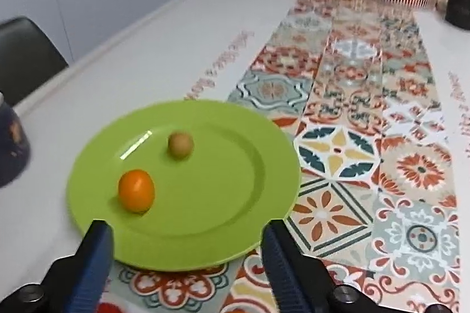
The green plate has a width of 21.4 cm.
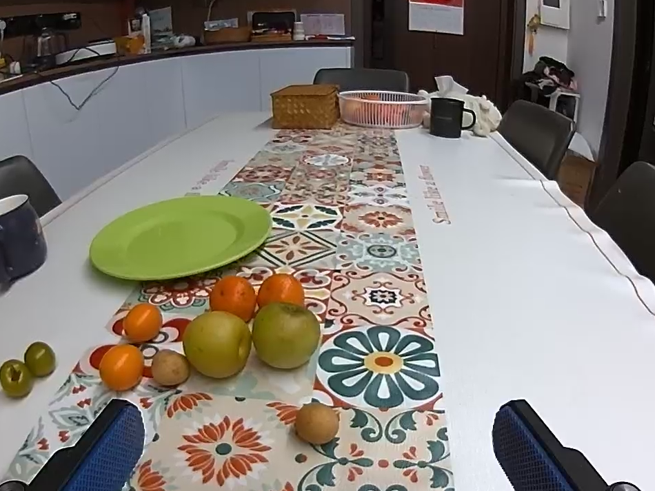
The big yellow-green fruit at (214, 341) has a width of 4.8 cm.
